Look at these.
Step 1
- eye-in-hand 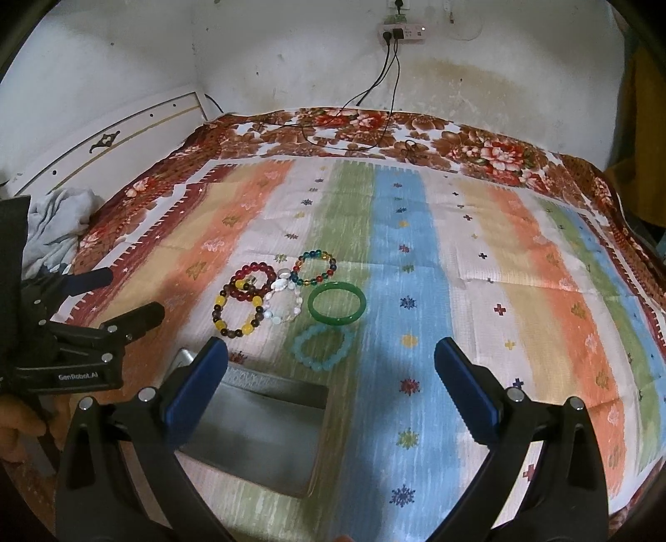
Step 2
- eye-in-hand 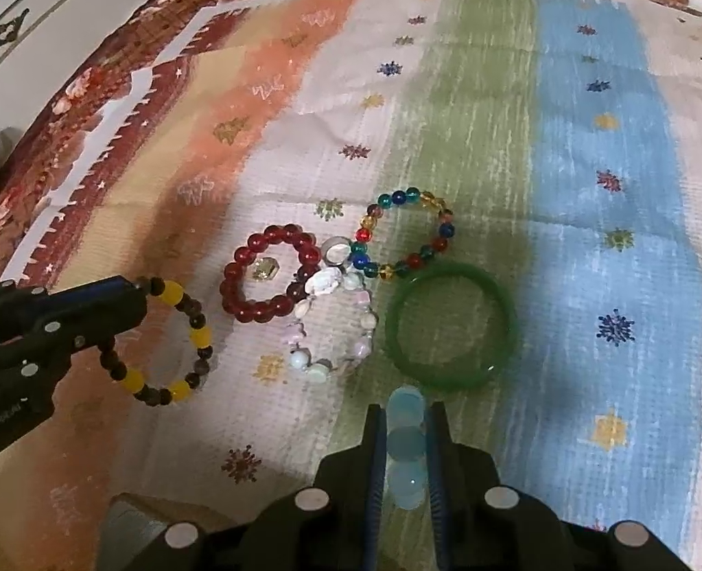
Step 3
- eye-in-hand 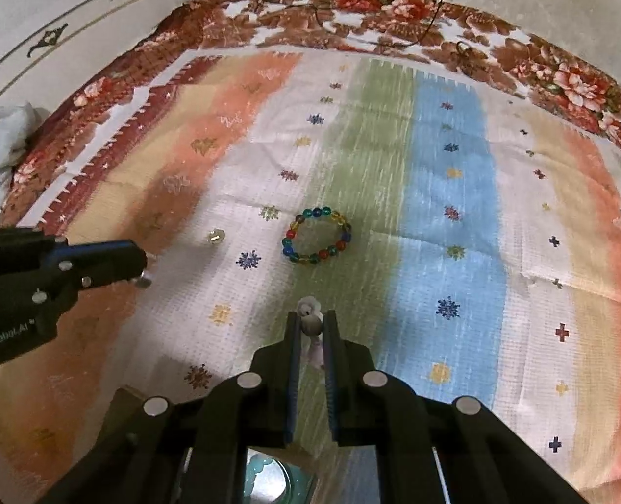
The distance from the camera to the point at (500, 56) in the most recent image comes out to 52.7 centimetres.
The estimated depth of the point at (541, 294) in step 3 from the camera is 24.6 centimetres.
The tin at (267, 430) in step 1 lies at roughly 20.8 centimetres from the camera.
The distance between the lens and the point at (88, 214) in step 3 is 32.2 centimetres.
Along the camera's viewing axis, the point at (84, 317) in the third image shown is 24.1 centimetres out.
